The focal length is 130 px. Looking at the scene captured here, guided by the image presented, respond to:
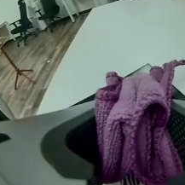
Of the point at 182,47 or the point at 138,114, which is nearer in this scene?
the point at 138,114

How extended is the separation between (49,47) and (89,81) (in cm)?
267.4

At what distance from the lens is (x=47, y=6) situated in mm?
3245

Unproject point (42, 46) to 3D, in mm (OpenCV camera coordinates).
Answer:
(-1148, -923, 2836)

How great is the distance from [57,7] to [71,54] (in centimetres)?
387.7

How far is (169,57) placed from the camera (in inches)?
6.51

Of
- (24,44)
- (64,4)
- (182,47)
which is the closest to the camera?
(182,47)

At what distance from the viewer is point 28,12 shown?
343.2cm

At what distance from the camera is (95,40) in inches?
11.99

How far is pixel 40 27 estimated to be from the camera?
11.927 feet

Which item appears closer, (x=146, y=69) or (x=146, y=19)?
(x=146, y=69)

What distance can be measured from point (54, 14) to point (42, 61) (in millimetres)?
1904

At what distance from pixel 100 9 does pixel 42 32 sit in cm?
378.5

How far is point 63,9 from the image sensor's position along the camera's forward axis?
11.150 ft

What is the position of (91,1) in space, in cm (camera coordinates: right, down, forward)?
(-18.2, -242.3, 304.0)

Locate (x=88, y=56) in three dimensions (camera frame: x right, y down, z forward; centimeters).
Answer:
(-1.1, -7.1, 26.8)

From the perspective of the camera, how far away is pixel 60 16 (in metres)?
3.580

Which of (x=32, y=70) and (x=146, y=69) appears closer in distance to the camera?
(x=146, y=69)

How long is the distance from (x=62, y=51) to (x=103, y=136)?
2.322m

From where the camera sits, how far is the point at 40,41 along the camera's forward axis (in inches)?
124.25

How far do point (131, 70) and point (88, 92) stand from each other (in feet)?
0.236

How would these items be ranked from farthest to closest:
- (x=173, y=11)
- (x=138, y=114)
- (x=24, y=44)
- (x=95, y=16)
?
(x=24, y=44) → (x=95, y=16) → (x=173, y=11) → (x=138, y=114)

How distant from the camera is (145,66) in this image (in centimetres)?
17.5
